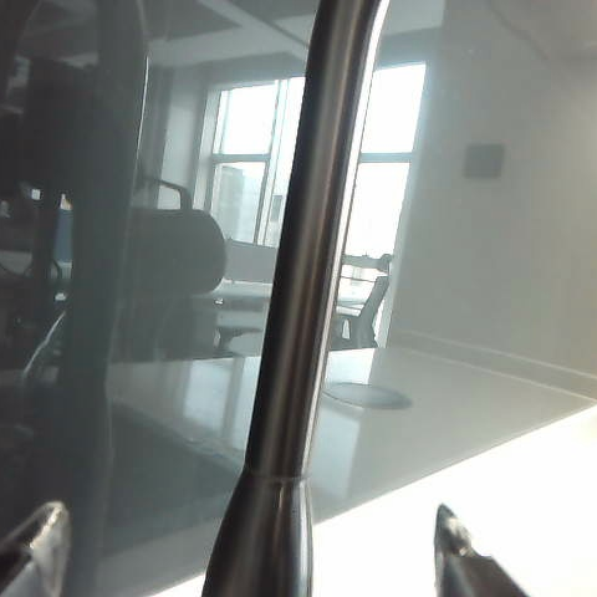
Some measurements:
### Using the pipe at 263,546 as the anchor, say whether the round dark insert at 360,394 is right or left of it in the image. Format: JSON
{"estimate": "right"}

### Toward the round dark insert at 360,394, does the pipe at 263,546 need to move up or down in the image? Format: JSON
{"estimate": "up"}

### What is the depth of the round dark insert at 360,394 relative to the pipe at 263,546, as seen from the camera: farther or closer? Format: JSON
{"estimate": "farther"}

